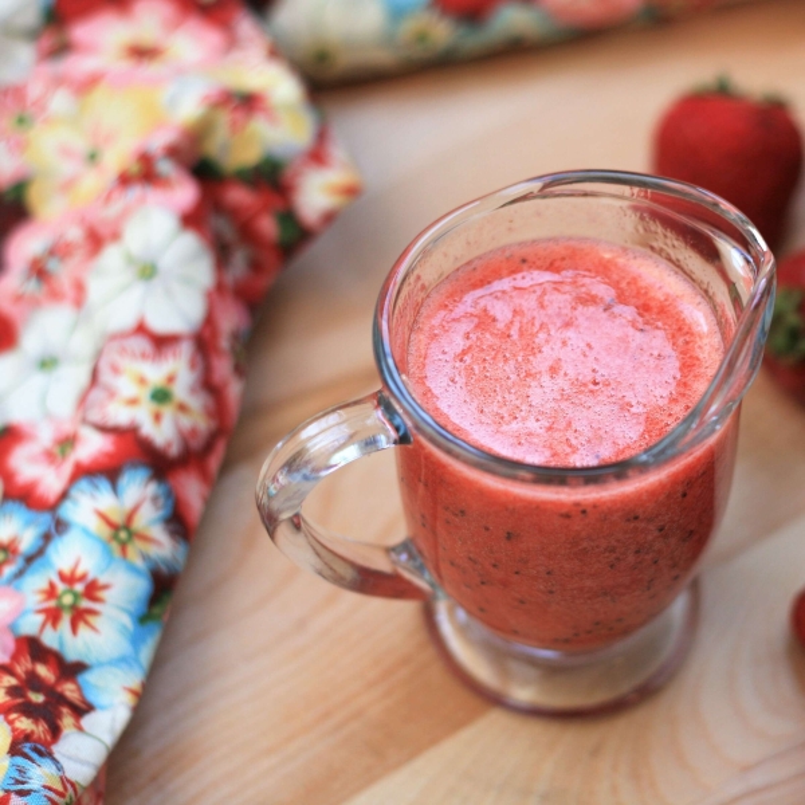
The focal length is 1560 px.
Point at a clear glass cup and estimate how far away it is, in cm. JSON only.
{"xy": [544, 529], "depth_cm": 29.4}
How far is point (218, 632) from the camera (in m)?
0.362
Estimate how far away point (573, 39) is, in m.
0.490
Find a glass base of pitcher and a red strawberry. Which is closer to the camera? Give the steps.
Glass base of pitcher: pixel (565, 668), depth ~ 35.7 cm
Red strawberry: pixel (734, 152), depth ~ 41.8 cm
Depths: 35.7 < 41.8
Closer to the camera: glass base of pitcher
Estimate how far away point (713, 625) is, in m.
0.359
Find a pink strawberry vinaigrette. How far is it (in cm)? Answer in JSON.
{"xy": [564, 408], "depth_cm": 30.4}
